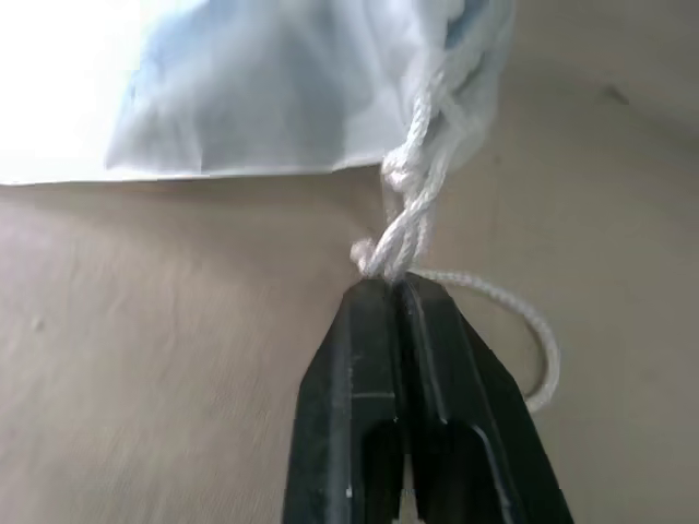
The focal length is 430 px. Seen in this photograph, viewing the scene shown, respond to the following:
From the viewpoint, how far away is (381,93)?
10.8 centimetres

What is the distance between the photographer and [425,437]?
6.0 cm

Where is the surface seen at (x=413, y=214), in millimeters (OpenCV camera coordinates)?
(13, -10, 91)

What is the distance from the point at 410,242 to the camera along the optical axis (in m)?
0.091

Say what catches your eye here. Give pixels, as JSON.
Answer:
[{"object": "white cord", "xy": [410, 219]}]

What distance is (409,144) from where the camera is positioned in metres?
0.091

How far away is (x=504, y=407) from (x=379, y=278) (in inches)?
1.50

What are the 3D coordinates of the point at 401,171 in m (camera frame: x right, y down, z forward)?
(0.011, -0.019, 0.092)

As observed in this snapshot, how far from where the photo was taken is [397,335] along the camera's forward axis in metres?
0.073

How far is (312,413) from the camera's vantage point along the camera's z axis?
6.0cm

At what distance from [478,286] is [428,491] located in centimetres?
6.2

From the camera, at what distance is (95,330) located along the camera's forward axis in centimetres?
9.8

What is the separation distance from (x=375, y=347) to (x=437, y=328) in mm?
11

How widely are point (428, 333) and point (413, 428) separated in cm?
1.5

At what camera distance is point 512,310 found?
113 mm
